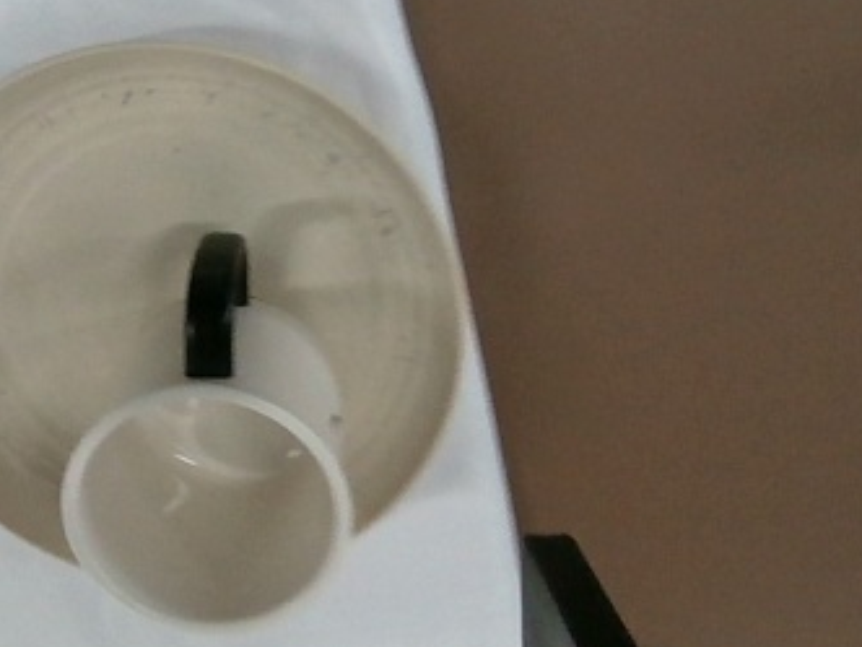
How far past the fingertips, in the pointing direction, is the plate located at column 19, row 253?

About 0.238m.

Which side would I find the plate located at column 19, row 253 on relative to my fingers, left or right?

Left.

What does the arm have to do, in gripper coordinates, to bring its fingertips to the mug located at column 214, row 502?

Left 0.020m; down 0.094m; forward 0.235m.

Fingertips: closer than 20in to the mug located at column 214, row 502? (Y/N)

Y.

